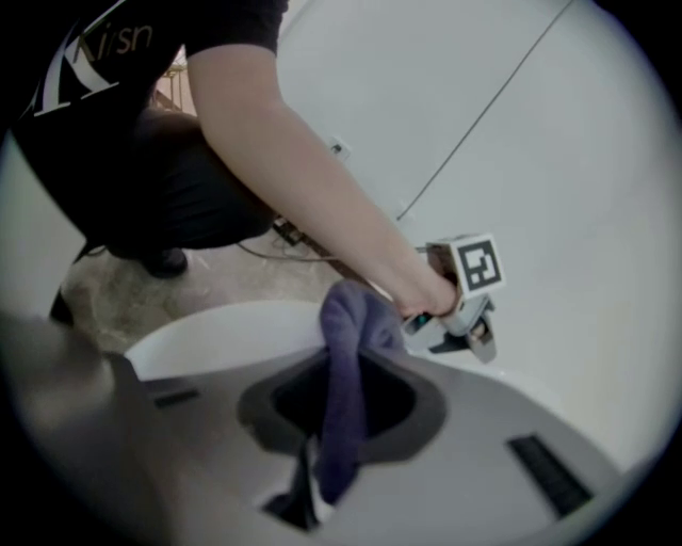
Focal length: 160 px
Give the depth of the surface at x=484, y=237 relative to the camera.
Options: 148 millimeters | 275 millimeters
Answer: 148 millimeters
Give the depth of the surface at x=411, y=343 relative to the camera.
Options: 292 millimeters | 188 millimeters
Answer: 188 millimeters
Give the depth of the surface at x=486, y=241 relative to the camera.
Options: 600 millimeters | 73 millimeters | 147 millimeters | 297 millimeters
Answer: 147 millimeters
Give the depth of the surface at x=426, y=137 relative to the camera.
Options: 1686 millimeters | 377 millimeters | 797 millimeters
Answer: 377 millimeters
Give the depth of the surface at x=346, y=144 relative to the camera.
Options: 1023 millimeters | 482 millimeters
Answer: 482 millimeters
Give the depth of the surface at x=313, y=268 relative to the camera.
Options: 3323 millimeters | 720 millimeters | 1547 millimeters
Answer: 720 millimeters
